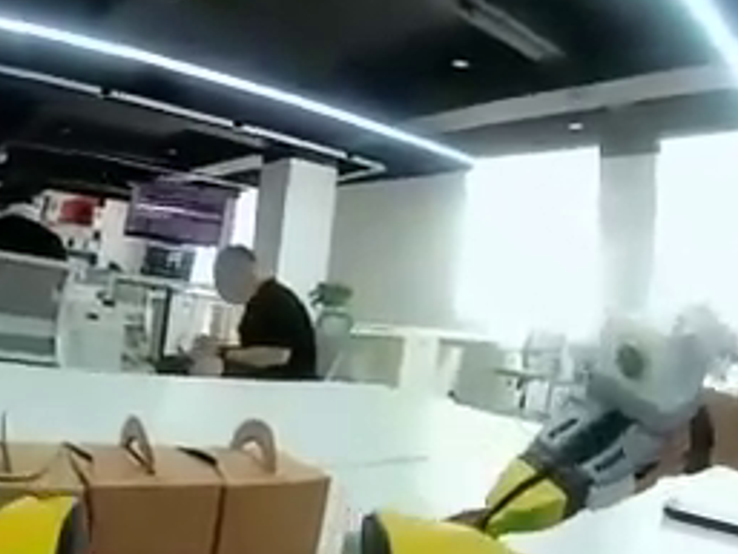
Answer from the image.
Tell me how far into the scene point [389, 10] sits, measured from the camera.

Close to 3.646m.

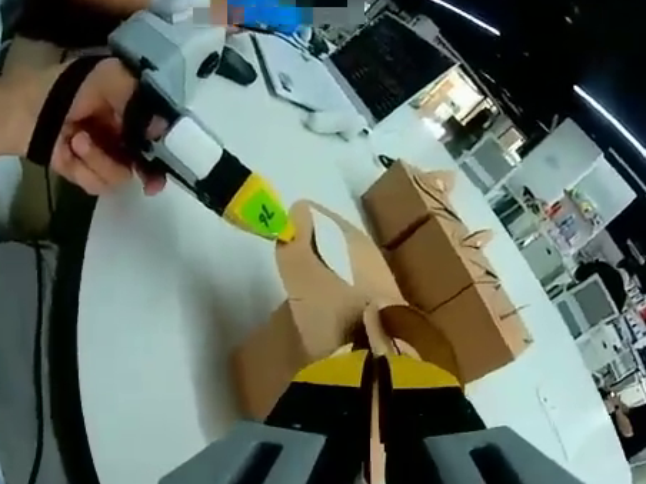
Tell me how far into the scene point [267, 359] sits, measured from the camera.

Close to 0.160m.

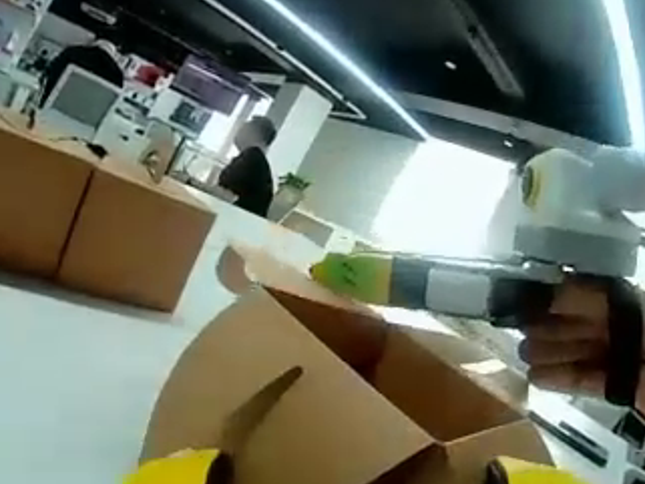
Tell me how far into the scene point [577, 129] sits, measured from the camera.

Close to 3.483m.

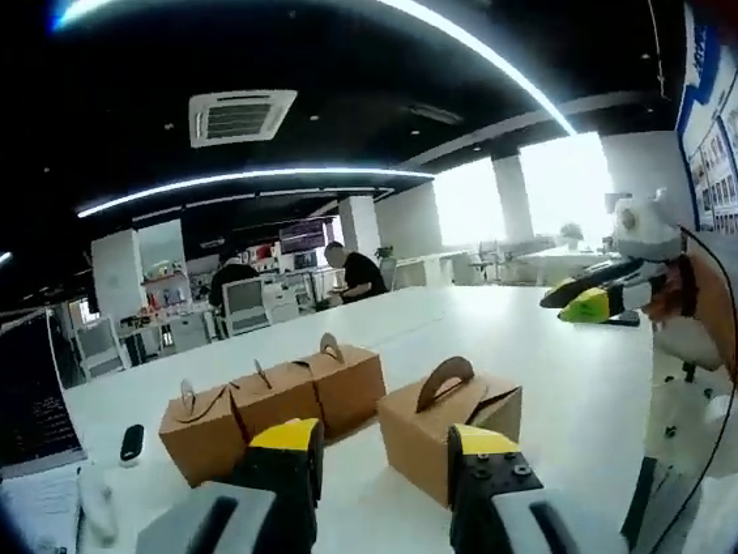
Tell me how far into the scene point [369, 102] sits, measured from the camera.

Close to 2.848m.

